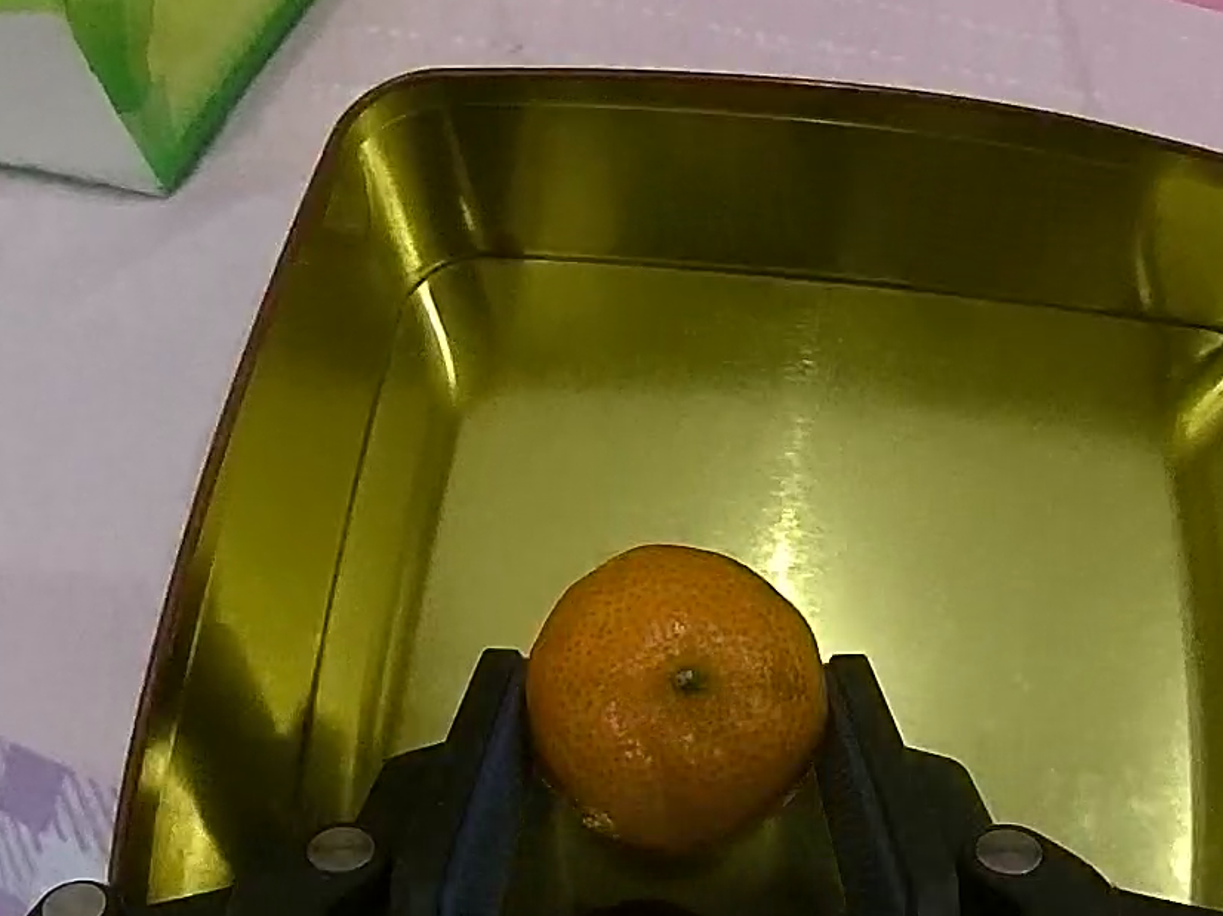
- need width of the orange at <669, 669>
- 36 millimeters
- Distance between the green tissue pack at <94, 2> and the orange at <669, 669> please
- 166 millimeters
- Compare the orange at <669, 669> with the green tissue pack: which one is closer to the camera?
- the orange
